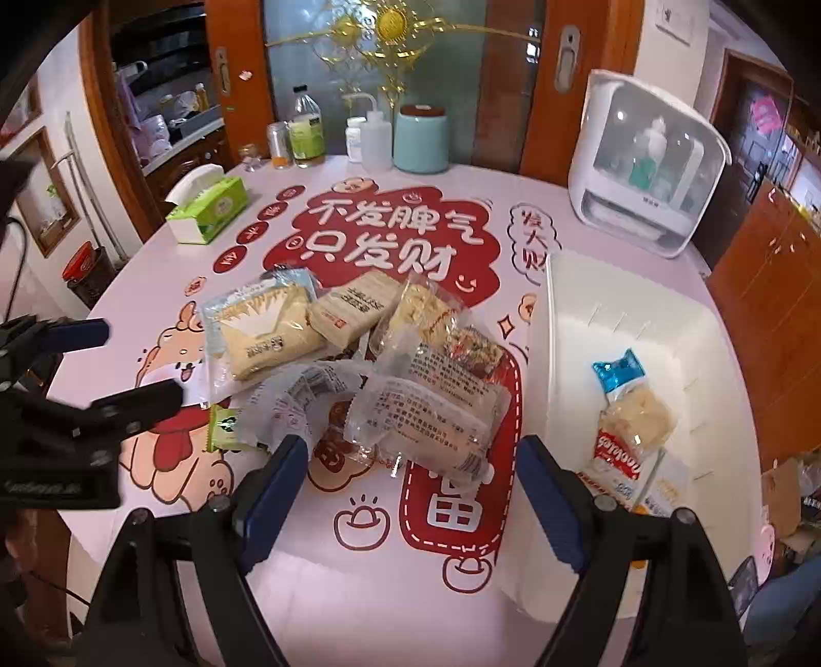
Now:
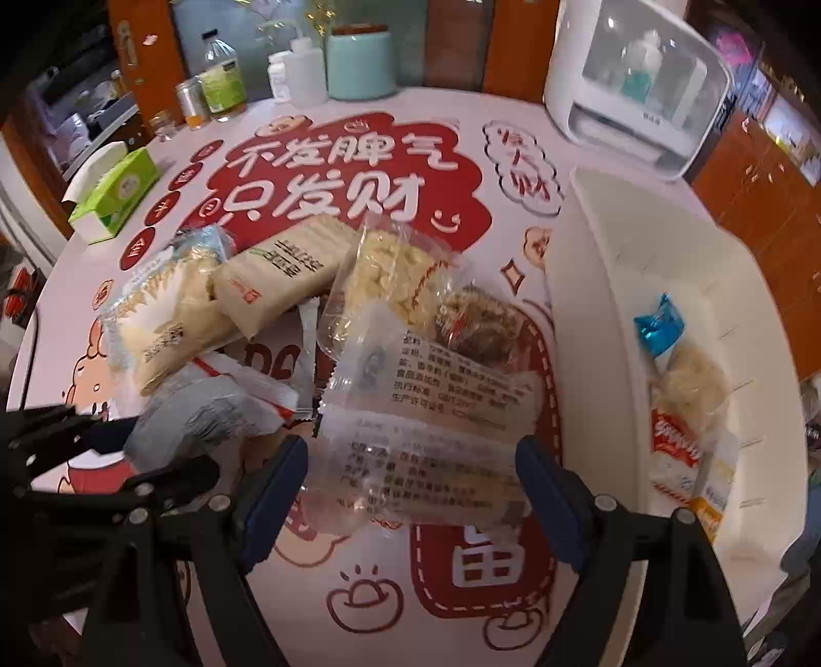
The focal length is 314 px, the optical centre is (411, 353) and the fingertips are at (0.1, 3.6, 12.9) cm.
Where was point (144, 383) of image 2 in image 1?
[243, 370]
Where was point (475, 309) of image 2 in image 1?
[469, 340]
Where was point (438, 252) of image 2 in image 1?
[453, 303]
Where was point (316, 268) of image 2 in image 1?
[379, 307]
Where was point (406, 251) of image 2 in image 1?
[432, 300]
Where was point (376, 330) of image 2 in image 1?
[404, 342]
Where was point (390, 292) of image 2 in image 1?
[418, 323]
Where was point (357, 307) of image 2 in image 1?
[397, 328]
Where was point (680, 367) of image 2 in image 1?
[625, 400]
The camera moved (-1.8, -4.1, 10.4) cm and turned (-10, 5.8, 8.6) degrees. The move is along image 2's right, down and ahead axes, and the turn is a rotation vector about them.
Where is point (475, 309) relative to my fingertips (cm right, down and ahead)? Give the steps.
Same point in image 1: (469, 340)
Lens distortion: small
With the camera's turn undone = (469, 340) rotated by (10, -5.8, -8.6) degrees = (431, 278)
Disparity in x = 431 - 475 = -44 px
Pixels from centre = 431 - 411 = 20 px
Depth = (focal length * move right - pixels from centre * move ahead) / disparity = (314 * (-1.8) - 20 * 10.4) / (-44) = (-565.2 - 208) / (-44) = -773.2 / (-44) = 17.6 cm
Right of the camera = (x - centre x) * depth / focal length = (475 - 411) * 17.6 / 314 = 3.6 cm
Down from the camera = (y - centre y) * depth / focal length = (309 - 353) * 17.6 / 314 = -2.5 cm
Offset = (right, down, depth) - fingertips = (3.6, -2.5, 17.6) - (0.1, 3.6, 12.9) = (3.5, -6.1, 4.7) cm
Between the fingers? no
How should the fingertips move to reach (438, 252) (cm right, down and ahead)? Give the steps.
Same point in image 1: (453, 303)
Lens distortion: small
With the camera's turn undone = (453, 303) rotated by (10, -5.8, -8.6) degrees = (410, 242)
Disparity in x = 410 - 438 = -28 px
Pixels from centre = 410 - 411 = -1 px
Depth = (focal length * move right - pixels from centre * move ahead) / disparity = (314 * (-1.8) - (-1) * 10.4) / (-28) = (-565.2 - (-10.4)) / (-28) = -554.8 / (-28) = 19.8 cm
Right of the camera: about 1.8 cm
Down from the camera: about -6.6 cm
Offset = (right, down, depth) - fingertips = (1.8, -6.6, 19.8) - (0.1, 3.6, 12.9) = (1.7, -10.2, 6.9) cm
Between the fingers? no
